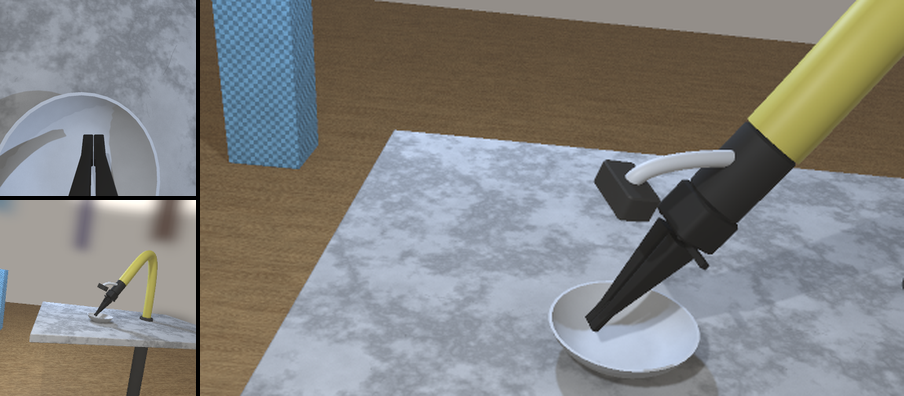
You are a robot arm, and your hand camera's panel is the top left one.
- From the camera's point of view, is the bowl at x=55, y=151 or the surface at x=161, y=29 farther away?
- the surface at x=161, y=29
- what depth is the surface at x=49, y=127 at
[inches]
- 6.0 in
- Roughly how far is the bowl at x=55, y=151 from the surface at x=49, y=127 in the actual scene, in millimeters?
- 24 mm
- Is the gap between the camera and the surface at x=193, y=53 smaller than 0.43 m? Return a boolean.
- true
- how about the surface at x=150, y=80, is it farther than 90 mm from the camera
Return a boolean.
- true
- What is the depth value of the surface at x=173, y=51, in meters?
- 0.218 m
